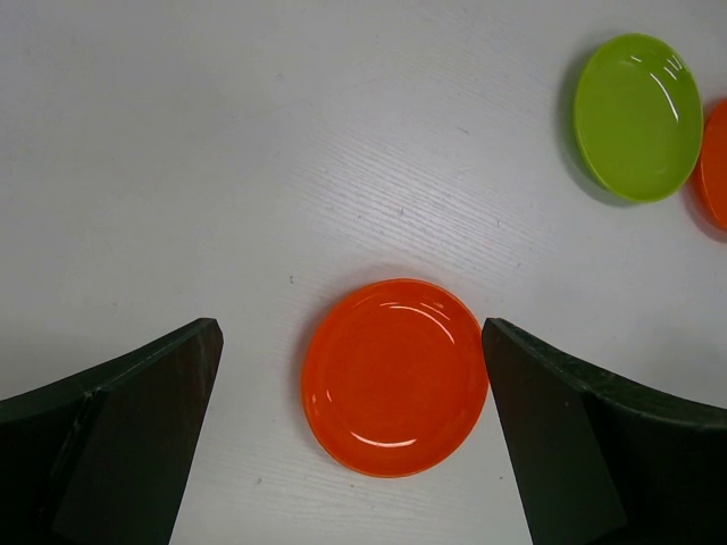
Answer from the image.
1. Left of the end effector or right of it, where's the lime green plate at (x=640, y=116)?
right
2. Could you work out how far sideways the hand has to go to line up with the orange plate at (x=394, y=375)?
27 millimetres right
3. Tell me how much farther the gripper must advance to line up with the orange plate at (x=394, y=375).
75 millimetres
